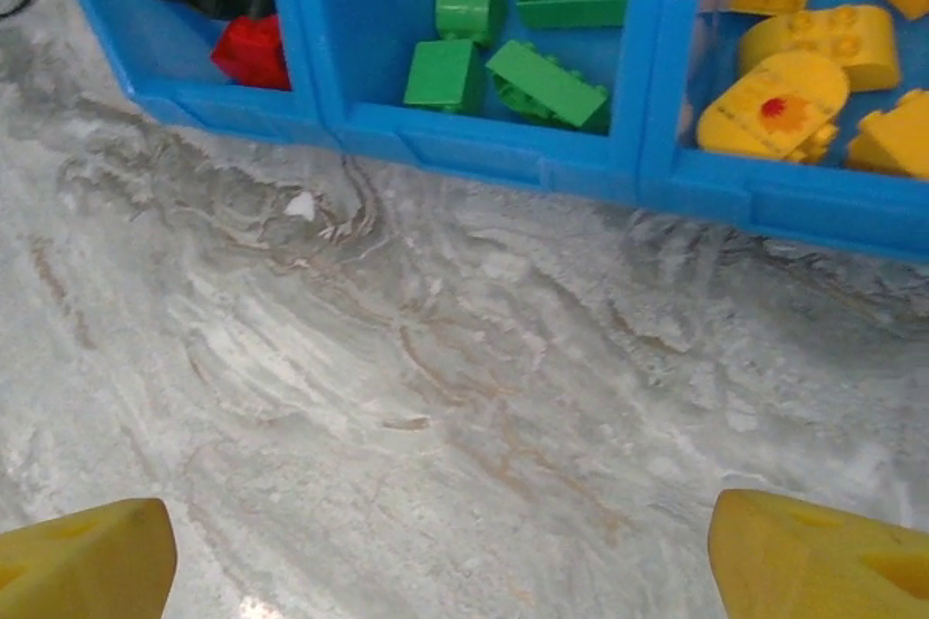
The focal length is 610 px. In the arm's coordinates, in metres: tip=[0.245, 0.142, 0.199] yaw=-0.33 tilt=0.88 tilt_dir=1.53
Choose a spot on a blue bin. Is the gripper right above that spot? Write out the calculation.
Blue bin: pixel (830, 206)
Spot straight below the gripper: (587, 535)
Error right in the image: about 0.104 m
Error up in the image: about 0.106 m
Image right, in the arm's axes = (cos(yaw), sin(yaw)) = (cos(-0.33), sin(-0.33)) = (0.946, -0.324)
Image up, in the arm's axes = (-sin(yaw), cos(yaw)) = (0.324, 0.946)
Move = error right * image right + error up * image up = 0.104 * (0.946, -0.324) + 0.106 * (0.324, 0.946) = (0.133, 0.067) m
Target = tip + move = (0.245, 0.142) + (0.133, 0.067) = (0.378, 0.209) m
Distance to move = sqrt(0.133^2 + 0.067^2) = 0.149 m
Lined up (within 0.02 m)? 0.149 >= 0.02, so no
